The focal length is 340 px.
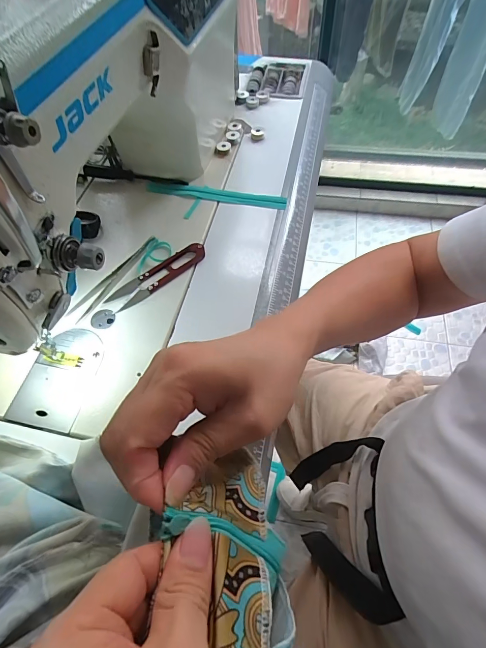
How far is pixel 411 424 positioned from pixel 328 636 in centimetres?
24.9

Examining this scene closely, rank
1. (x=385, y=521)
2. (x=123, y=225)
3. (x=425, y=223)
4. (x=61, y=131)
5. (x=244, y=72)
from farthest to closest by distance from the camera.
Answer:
1. (x=425, y=223)
2. (x=244, y=72)
3. (x=123, y=225)
4. (x=385, y=521)
5. (x=61, y=131)

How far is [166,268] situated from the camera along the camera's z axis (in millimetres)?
377

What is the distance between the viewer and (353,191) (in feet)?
4.888

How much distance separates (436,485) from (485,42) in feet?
5.617

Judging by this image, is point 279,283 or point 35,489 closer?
point 35,489

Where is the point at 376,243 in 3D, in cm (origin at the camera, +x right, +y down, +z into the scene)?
(56.8, -33.9, 145.3)

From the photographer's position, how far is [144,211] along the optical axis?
17.03 inches

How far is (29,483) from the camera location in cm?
25.7

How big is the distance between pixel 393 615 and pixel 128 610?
304mm

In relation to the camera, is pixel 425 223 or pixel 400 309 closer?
pixel 400 309

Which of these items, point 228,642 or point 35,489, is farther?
point 35,489

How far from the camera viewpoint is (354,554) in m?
0.394

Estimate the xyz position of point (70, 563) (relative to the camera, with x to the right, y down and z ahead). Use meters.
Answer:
(-0.105, 0.146, 0.208)

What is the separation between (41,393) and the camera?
31.4cm

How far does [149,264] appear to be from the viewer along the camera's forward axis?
14.96 inches

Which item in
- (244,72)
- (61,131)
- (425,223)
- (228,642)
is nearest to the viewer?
(228,642)

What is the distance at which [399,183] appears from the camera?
1473mm

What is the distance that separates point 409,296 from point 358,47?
1.615 meters

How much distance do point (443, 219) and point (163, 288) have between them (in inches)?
58.52

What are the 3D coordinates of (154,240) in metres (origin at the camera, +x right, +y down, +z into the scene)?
(-0.102, -0.096, 0.397)

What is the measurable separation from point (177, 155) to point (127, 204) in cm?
8.8

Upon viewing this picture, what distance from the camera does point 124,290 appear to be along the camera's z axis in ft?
1.201
